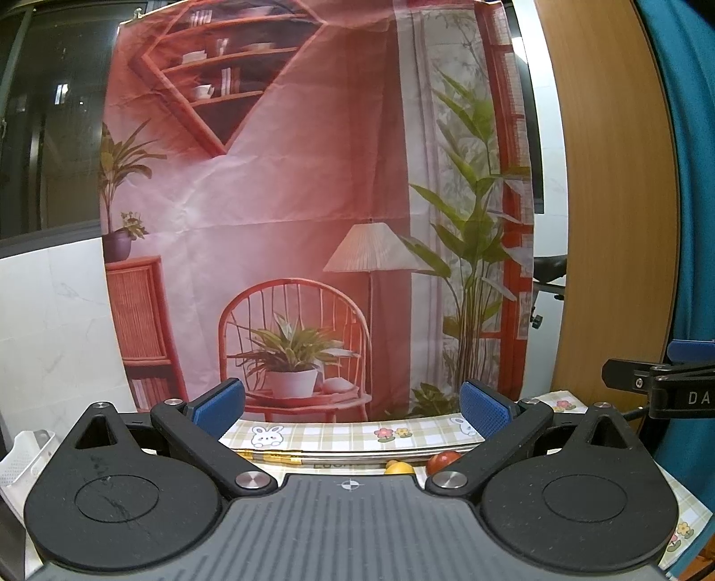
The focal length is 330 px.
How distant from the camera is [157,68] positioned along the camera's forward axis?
646mm

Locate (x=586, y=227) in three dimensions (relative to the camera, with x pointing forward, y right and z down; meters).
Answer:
(0.665, 0.586, -0.186)

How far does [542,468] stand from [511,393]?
1.052 m

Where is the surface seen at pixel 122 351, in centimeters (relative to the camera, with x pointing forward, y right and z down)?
(80.9, -67.1, 14.3)

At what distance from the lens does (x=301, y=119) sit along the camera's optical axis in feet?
2.413

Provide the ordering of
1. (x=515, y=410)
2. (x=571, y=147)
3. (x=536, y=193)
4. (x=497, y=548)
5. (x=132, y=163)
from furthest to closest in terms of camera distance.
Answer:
1. (x=536, y=193)
2. (x=132, y=163)
3. (x=571, y=147)
4. (x=515, y=410)
5. (x=497, y=548)

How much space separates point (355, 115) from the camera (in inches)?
29.41

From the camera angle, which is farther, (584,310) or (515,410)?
(584,310)

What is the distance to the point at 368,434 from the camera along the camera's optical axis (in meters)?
0.697

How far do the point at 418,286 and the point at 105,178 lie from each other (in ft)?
3.060

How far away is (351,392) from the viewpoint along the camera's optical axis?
0.921m

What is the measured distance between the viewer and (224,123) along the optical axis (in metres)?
0.716

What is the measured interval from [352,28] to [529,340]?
1.233 meters

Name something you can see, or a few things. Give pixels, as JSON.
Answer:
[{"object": "white slotted basket", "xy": [27, 452]}]

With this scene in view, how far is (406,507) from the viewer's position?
53 mm

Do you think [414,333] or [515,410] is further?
[414,333]

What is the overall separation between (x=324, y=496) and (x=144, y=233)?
0.907 metres

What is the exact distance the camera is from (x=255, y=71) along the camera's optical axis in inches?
27.01
